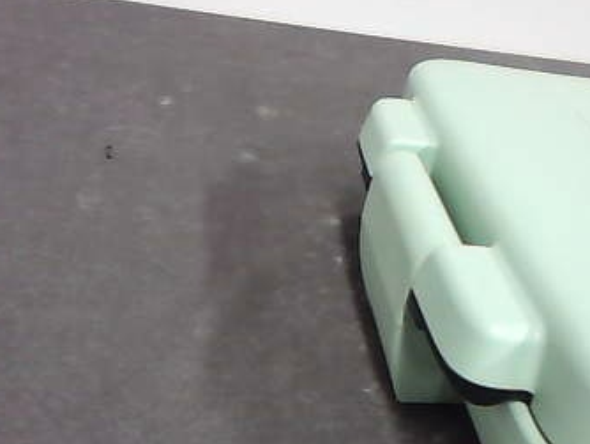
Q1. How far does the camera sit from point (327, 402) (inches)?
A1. 11.9 in

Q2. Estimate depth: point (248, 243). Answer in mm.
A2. 393 mm

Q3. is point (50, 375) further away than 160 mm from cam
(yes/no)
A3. yes

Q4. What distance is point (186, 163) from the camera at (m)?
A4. 0.455 m

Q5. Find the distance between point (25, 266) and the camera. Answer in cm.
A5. 35.2 cm

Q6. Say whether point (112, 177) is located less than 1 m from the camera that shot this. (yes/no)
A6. yes

